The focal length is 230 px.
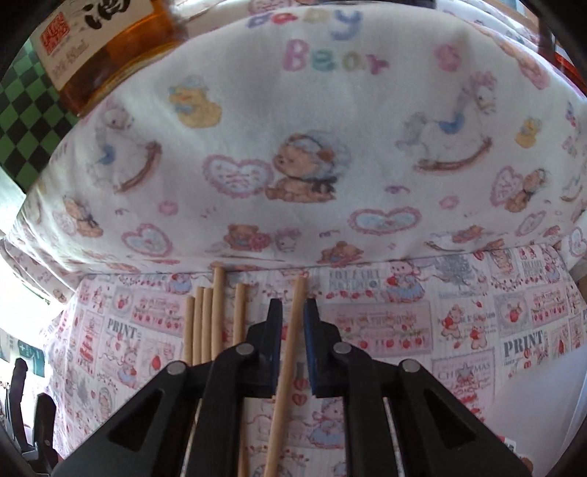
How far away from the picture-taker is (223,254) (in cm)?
13.1

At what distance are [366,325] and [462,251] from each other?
8.9 centimetres

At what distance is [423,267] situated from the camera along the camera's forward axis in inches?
5.41

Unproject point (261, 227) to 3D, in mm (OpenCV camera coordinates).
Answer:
(-15, -10, 109)

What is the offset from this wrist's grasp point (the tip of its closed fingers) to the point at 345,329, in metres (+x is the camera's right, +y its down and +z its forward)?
(0.032, 0.014, 0.001)

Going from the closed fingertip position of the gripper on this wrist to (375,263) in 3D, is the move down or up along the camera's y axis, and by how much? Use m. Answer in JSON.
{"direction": "up", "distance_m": 0.025}

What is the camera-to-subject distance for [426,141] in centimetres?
6.1

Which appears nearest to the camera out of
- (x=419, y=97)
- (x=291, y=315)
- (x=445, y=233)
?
(x=419, y=97)

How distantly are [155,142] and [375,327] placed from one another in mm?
148

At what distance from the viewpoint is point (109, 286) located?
190mm

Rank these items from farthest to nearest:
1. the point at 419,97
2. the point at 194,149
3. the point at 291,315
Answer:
the point at 291,315 → the point at 194,149 → the point at 419,97

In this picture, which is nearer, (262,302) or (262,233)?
(262,233)

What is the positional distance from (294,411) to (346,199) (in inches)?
4.79

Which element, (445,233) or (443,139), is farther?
(445,233)

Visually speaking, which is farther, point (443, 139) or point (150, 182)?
point (150, 182)

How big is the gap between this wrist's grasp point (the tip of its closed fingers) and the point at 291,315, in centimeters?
1.3

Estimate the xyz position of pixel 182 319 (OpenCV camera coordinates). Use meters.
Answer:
(-0.086, 0.056, 0.155)

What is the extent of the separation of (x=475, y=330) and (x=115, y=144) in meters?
0.221

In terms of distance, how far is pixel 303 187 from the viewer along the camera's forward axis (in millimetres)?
85

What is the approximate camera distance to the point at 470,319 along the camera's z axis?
0.363ft

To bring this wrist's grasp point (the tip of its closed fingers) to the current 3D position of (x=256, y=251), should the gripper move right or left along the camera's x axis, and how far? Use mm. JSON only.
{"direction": "left", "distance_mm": 21}

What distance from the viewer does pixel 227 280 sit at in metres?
0.161

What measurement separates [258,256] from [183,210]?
5.4cm

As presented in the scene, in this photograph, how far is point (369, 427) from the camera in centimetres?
3.8

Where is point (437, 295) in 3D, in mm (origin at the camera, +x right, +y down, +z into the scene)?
(98, 32, 126)

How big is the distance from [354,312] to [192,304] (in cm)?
11.7

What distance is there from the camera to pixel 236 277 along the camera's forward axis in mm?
161
